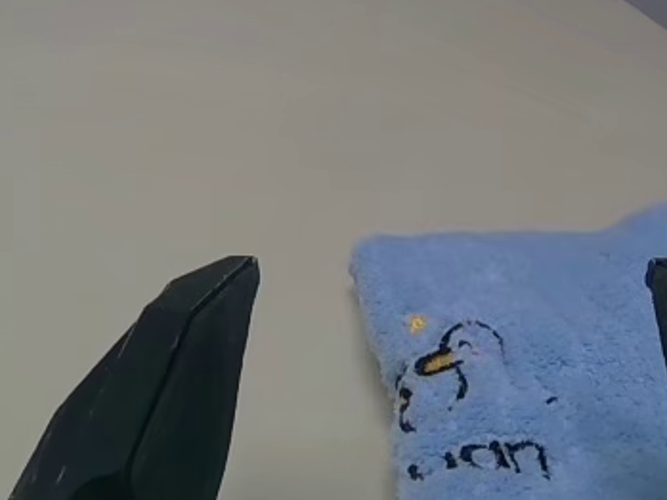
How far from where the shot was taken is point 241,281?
0.116 meters

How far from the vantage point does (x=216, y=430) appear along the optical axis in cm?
10.5

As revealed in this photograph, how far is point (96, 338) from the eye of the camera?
0.694 ft

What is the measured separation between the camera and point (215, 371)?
0.345 feet
